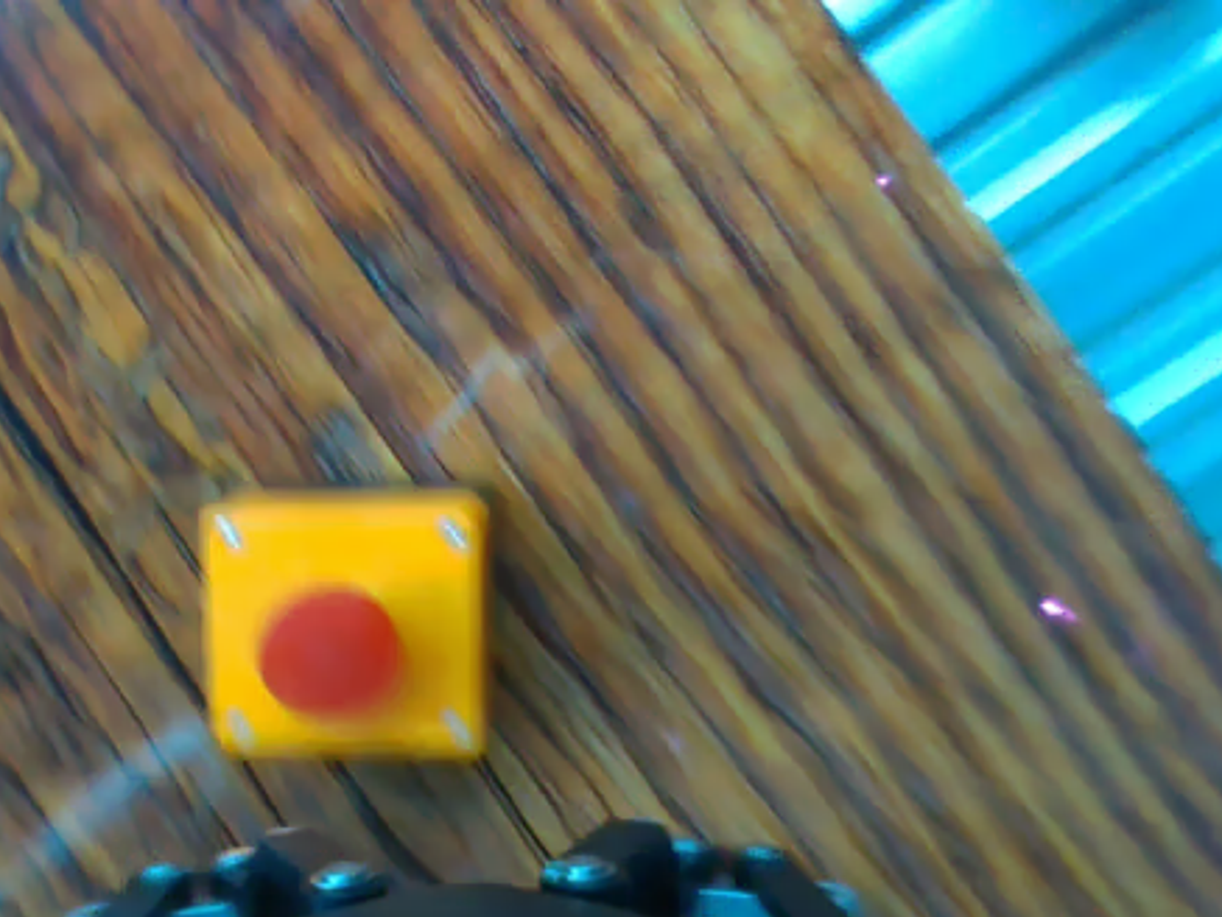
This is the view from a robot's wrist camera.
Measured across, the orange box at x=381, y=546 comes to 8.1 centimeters.
The distance from the camera to the orange box at x=381, y=546 is 35.4 centimeters.
